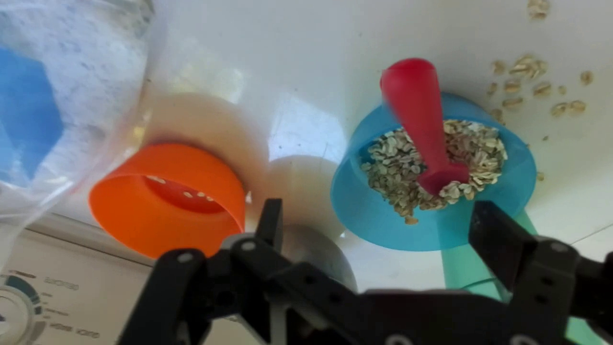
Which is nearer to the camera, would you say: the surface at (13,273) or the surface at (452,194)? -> the surface at (452,194)
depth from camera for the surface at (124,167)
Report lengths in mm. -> about 239 millimetres
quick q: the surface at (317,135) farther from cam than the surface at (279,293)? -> yes
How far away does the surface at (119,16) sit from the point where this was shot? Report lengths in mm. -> about 189 millimetres
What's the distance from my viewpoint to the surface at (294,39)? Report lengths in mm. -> about 202 millimetres
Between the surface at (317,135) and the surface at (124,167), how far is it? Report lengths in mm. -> about 134 millimetres
